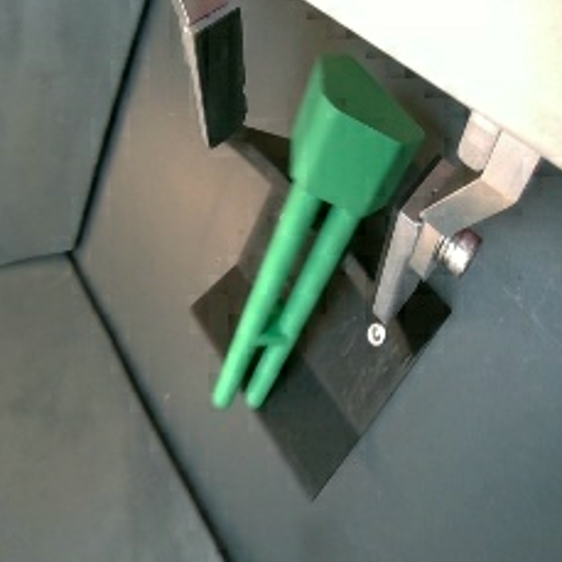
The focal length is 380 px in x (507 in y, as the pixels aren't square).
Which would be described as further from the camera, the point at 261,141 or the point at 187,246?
the point at 187,246

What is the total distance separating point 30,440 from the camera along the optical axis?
33.6 cm

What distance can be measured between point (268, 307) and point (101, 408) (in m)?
0.24

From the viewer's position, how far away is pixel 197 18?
0.414 feet

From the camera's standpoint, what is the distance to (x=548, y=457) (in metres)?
0.18

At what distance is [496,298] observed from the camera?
189mm

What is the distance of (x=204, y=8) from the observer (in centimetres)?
12.6

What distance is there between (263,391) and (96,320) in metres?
0.23

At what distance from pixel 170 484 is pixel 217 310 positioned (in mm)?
139

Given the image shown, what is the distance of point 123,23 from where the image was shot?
0.31 metres

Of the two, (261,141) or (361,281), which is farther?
(261,141)

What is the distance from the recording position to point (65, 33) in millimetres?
307

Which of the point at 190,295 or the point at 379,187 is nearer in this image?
the point at 379,187

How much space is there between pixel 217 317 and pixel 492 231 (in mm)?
165

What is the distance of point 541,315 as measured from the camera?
17.9 cm

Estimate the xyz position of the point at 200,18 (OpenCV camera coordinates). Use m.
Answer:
(-0.027, -0.066, 0.127)

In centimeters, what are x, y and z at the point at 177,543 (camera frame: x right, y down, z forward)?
(-8.2, 15.7, 30.4)

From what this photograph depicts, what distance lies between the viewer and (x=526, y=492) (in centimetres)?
18.9

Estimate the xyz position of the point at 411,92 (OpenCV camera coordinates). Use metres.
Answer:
(0.070, -0.076, 0.203)

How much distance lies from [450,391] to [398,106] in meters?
0.12

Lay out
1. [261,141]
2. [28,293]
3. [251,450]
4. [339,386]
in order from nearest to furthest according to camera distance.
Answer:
[261,141] → [339,386] → [251,450] → [28,293]

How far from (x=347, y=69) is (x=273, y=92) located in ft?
0.41

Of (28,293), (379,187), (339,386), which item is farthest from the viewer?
(28,293)
